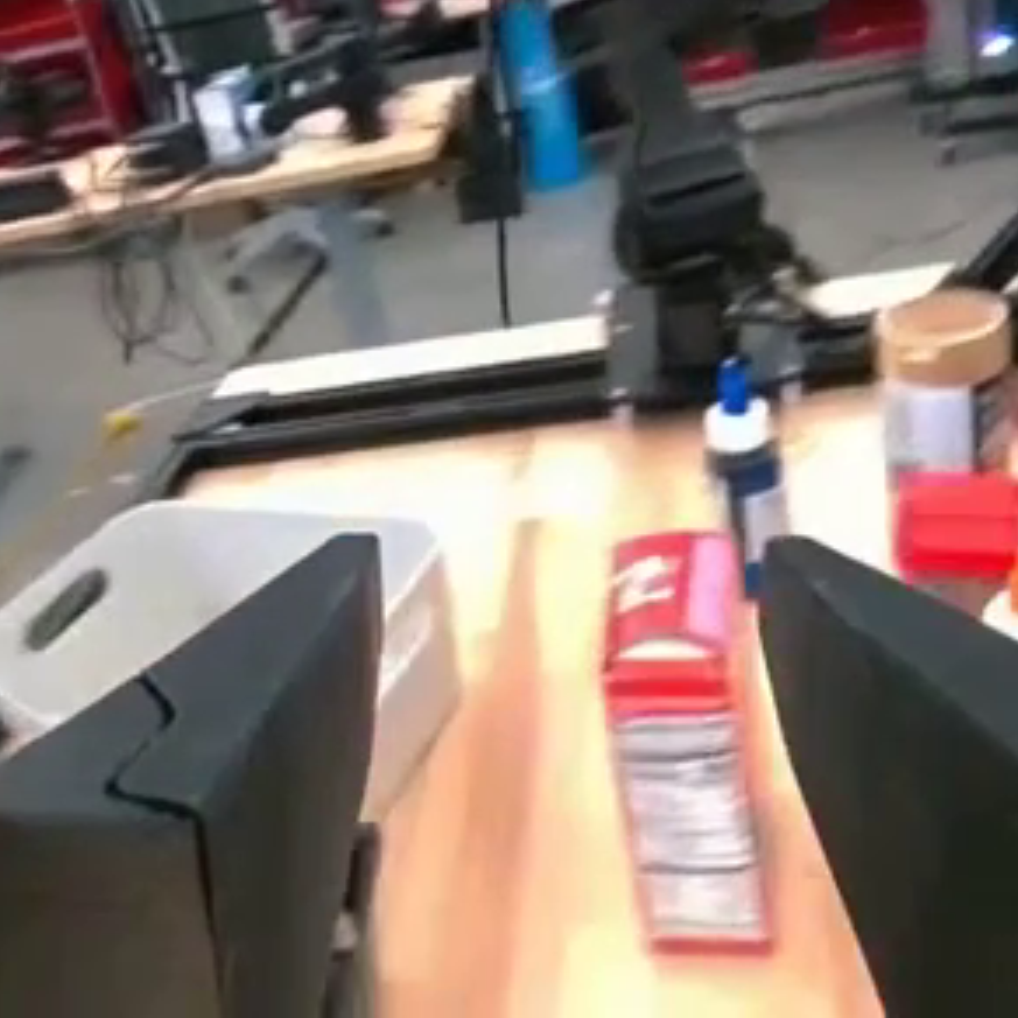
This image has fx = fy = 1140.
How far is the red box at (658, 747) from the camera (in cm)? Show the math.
Real span ≈ 3.9 cm
Edges: (612, 751), (741, 740)
Span in the image = √((741 − 612)² + (751 − 740)²) = 129 px
Depth = focal length × real span ÷ span in the image = 1140 × 3.9 ÷ 129 = 34.5 cm
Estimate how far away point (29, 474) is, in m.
3.057
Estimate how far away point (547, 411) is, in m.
0.767
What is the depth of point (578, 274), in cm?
349.4
